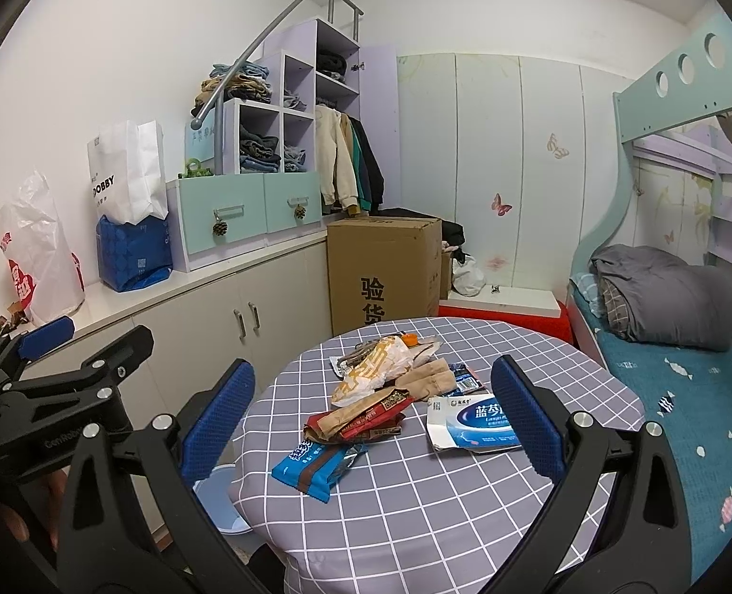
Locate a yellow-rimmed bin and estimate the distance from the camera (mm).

no yellow-rimmed bin visible

Find the yellow-white bag. Give the pixel, then the depth in mm.

[372, 376], 389 millimeters

Give the pixel coordinates of a blue snack wrapper.

[315, 466]

Next: the grey checked cloth at [419, 507] or the surface at [430, 338], which is closer to the camera?

grey checked cloth at [419, 507]

Let me know the depth of the surface at [239, 148]. In mm, please.

915

